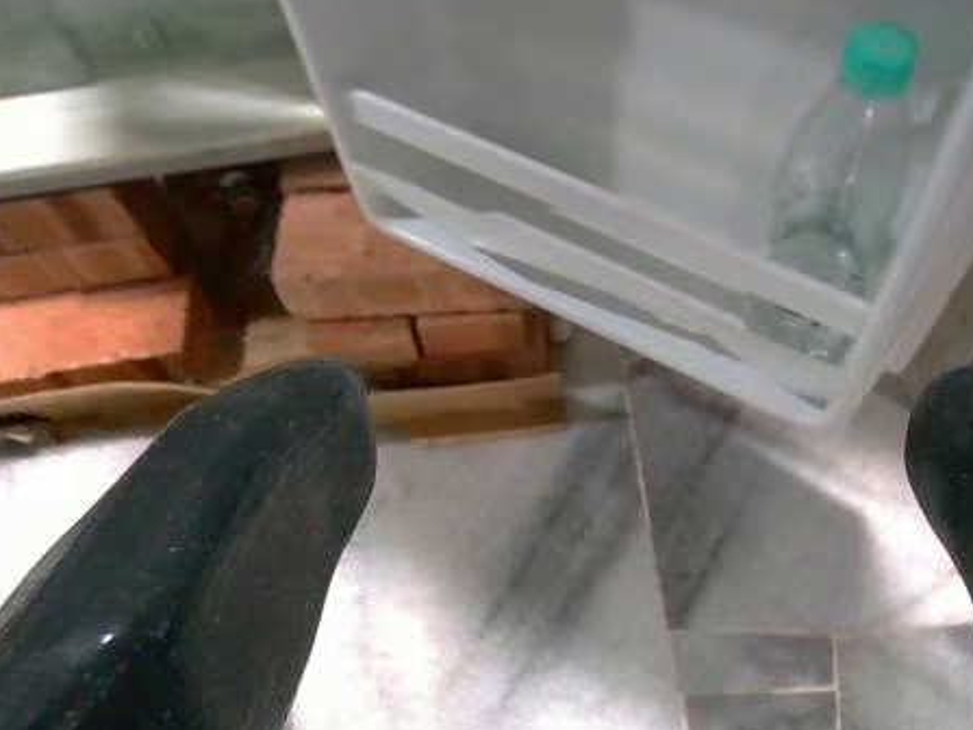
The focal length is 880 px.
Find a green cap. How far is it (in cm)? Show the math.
Location: (880, 51)
Opposite edges: (879, 22), (879, 96)
Span in the image = 96 − 22 = 74 px
True span ≈ 3.0 cm
Distance = focal length × true span / span in the image = 880 × 3.0 / 74 = 35.7 cm
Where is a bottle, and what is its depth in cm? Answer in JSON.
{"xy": [841, 174], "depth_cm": 44.2}
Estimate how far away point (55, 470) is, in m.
0.84
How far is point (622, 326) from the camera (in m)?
0.56
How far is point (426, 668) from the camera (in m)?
0.74
